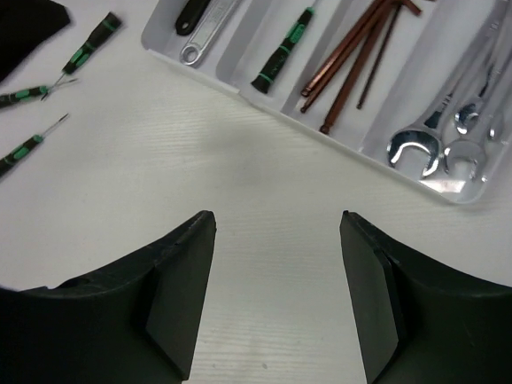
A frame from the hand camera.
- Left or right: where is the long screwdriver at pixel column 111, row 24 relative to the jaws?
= left
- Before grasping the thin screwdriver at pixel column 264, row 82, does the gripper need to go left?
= yes
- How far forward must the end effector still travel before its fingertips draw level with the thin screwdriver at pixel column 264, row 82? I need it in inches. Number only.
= 8.4
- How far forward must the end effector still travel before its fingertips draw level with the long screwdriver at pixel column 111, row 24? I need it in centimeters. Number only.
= 32.1
